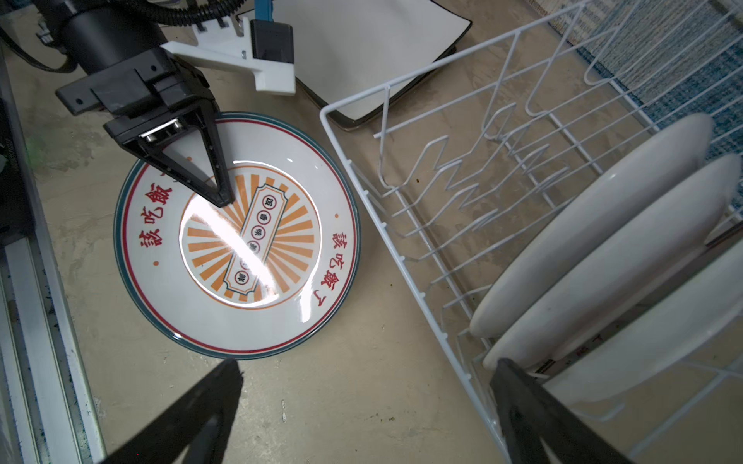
**Question:** Would a robot that picked up the dish rack at (522, 118) and carried it to the plate at (669, 157) need to move it farther from the camera or closer to the camera?
**Answer:** Closer.

**Question:** Toward which side of the image, left or right, must the plate at (669, 157) move to be horizontally centred?
**Answer:** Left.

**Question:** To line up sideways with the dish rack at (522, 118), should the gripper move to the left or to the right?
**Answer:** Right.

